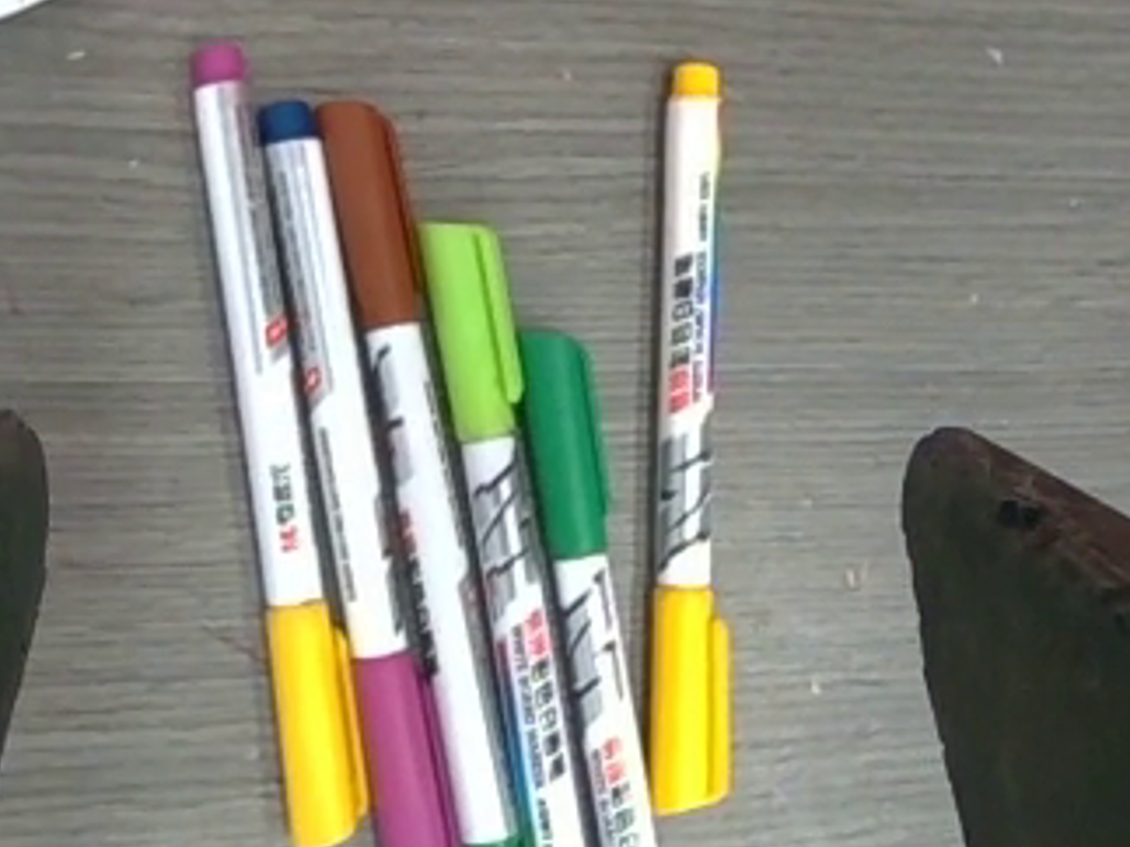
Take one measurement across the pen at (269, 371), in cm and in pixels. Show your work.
Physical span ≈ 14.0 cm
Endpoints: (226, 43), (331, 844)
Span in pixels = sqrt((331 - 226)^2 + (844 - 43)^2) = 808 px
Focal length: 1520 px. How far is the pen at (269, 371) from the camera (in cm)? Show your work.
Distance from the camera = focal length * physical span / span in pixels = 1520 * 14.0 / 808 = 26.3 cm
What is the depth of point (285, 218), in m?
0.269
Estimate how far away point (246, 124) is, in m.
0.269
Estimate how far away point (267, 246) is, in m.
0.267
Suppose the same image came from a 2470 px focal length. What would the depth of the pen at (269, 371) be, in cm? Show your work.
Distance from the camera = focal length * physical span / span in pixels = 2470 * 14.0 / 808 = 42.8 cm
